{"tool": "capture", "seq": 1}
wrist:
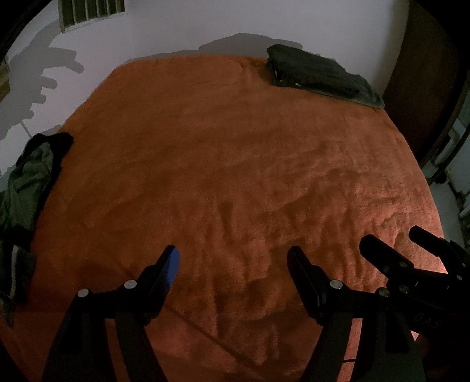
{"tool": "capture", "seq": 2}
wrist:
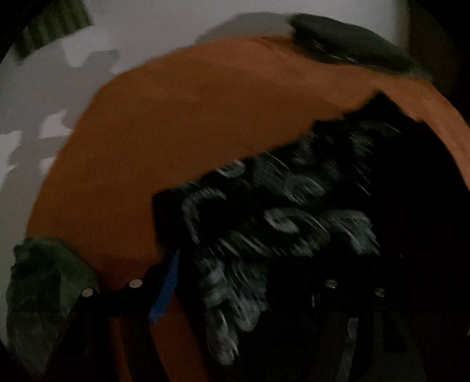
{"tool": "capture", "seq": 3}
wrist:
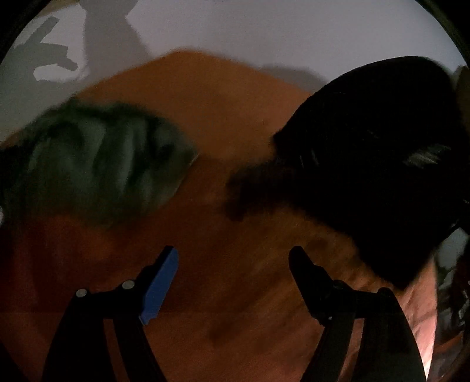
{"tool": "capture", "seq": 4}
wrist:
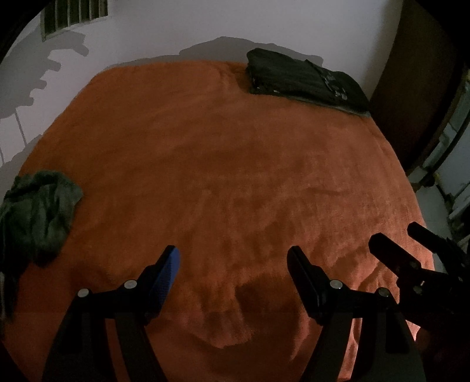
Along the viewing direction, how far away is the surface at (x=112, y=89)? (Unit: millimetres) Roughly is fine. 525 mm
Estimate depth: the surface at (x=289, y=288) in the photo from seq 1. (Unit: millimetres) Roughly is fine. 247 mm
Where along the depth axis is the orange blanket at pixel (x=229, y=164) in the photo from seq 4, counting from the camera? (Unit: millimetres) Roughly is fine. 366 mm
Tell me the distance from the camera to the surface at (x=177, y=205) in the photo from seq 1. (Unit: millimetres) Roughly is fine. 315 mm
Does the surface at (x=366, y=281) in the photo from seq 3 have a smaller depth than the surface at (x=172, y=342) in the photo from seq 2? no
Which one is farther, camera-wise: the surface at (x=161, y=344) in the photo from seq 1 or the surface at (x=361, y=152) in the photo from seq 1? the surface at (x=361, y=152) in the photo from seq 1
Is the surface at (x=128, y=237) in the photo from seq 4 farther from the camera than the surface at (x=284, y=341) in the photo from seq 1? yes
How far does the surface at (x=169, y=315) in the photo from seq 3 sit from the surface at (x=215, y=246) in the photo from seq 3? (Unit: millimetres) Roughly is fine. 96 mm
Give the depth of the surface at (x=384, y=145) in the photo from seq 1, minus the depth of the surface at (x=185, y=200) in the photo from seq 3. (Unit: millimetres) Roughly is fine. 235 mm
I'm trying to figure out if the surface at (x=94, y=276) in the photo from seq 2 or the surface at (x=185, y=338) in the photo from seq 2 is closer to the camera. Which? the surface at (x=185, y=338) in the photo from seq 2
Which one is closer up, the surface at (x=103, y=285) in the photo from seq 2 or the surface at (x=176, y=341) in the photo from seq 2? the surface at (x=176, y=341) in the photo from seq 2
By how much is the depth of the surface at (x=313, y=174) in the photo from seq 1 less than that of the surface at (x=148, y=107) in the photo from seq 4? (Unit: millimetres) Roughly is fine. 85 mm
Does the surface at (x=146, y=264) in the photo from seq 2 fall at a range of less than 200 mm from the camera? yes
